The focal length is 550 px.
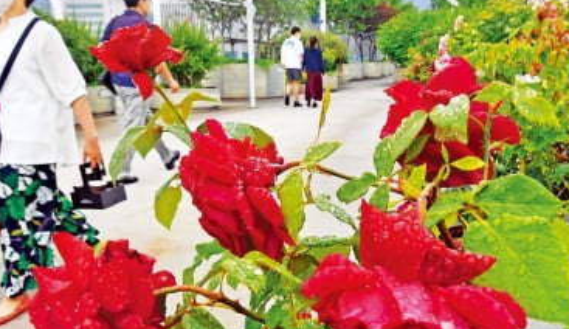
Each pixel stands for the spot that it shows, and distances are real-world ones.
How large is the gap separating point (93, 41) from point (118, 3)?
2.37ft

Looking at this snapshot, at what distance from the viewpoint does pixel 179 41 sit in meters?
9.67

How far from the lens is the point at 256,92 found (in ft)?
40.7

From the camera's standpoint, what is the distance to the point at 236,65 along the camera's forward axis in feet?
40.2

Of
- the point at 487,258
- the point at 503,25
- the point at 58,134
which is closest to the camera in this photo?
the point at 487,258

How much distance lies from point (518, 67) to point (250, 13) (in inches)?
363

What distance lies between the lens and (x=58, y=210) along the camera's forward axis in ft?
7.67

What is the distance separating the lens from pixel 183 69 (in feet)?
31.7

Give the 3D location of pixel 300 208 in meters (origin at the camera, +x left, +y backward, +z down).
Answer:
(-0.01, -0.46, 0.04)

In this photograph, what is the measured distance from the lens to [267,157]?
530 millimetres

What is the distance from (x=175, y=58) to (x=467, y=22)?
490 cm

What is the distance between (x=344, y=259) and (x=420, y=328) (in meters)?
0.06

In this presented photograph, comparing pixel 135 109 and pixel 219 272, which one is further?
pixel 135 109

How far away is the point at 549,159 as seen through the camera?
203 centimetres

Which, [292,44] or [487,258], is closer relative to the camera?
[487,258]

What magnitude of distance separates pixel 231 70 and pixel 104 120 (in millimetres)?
4263

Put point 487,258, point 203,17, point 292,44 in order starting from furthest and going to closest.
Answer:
1. point 203,17
2. point 292,44
3. point 487,258

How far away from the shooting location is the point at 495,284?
339 mm

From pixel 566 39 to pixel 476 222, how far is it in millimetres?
1768

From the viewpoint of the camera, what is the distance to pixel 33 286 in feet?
7.46

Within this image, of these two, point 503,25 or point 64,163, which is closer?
point 64,163

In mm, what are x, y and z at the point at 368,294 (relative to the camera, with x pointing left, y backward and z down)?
(-46, -307, 72)

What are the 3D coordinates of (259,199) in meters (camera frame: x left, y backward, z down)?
(0.02, -0.43, 0.03)
